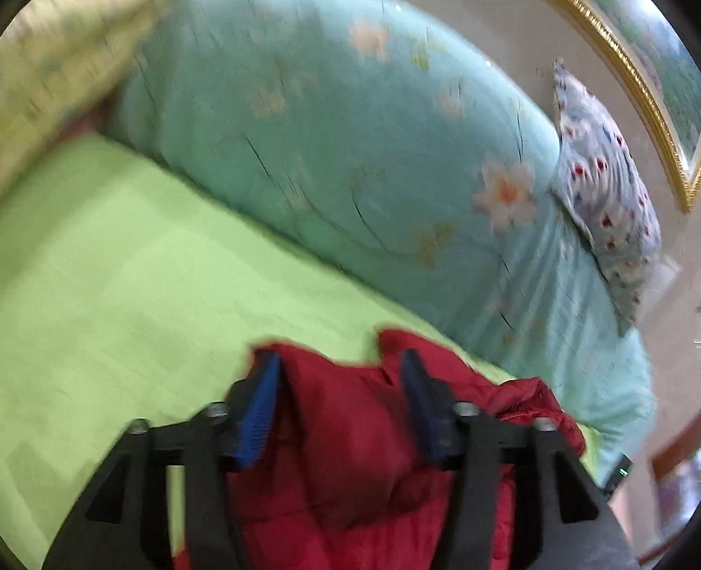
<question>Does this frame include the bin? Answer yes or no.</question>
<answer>no</answer>
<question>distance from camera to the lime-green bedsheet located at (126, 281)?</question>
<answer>213mm</answer>
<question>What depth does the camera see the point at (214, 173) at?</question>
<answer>316mm</answer>
